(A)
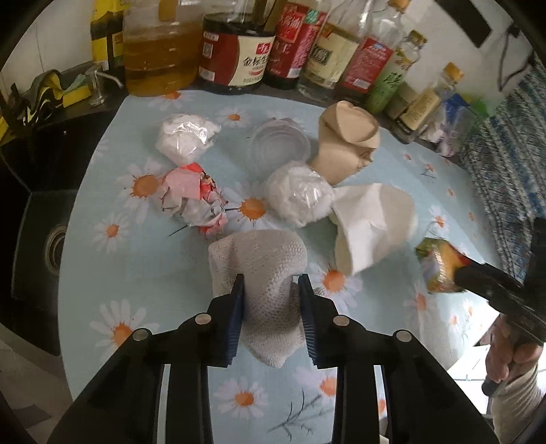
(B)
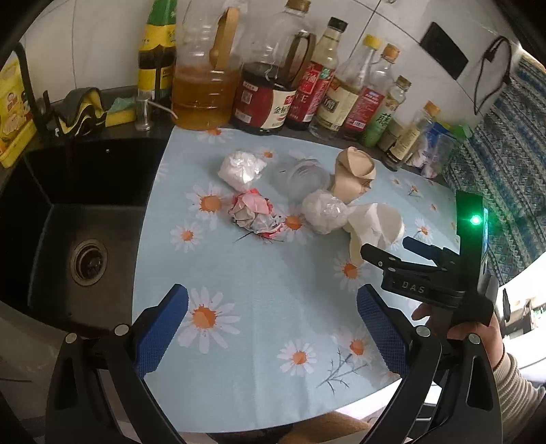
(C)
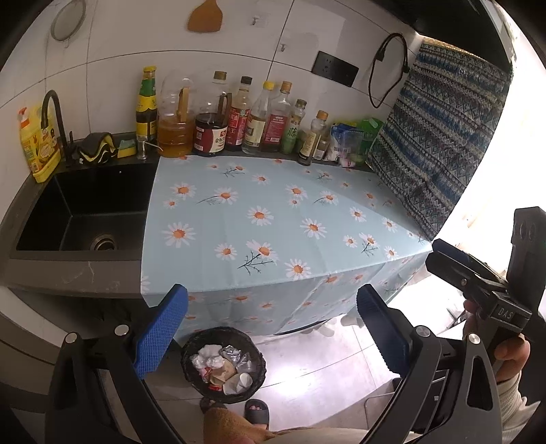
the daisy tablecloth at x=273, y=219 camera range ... 488 mm.
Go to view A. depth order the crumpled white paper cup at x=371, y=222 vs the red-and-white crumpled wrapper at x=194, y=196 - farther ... The crumpled white paper cup.
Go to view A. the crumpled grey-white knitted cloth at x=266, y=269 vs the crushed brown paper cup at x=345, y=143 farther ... The crushed brown paper cup.
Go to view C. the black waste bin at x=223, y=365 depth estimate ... 541 mm.
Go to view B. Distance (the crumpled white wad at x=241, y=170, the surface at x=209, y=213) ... 64 mm.
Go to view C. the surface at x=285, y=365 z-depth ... 1006 mm.
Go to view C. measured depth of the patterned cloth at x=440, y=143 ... 515 mm.
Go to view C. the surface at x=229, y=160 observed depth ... 608 mm.
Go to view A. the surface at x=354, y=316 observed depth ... 173 mm.
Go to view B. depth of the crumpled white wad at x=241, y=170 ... 246 mm.
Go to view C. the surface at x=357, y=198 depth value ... 660 mm.
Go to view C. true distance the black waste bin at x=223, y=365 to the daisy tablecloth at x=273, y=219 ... 478 mm.
